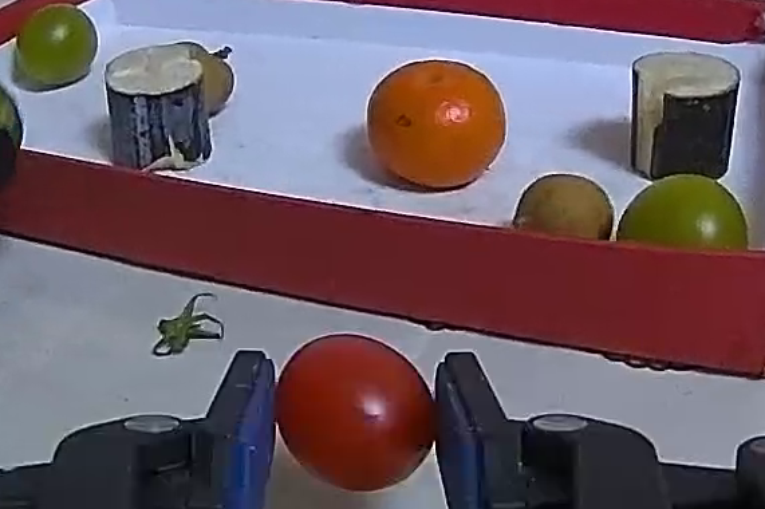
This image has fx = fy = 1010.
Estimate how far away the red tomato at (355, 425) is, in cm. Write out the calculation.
Real span ~ 2.2 cm
Opposite edges: (355, 335), (355, 492)
Span in the image = 492 - 335 = 157 px
Depth = focal length * real span / span in the image = 1010 * 2.2 / 157 = 14.2 cm
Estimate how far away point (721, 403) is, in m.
0.22
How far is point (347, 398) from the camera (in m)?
0.13
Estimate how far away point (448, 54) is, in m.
0.42
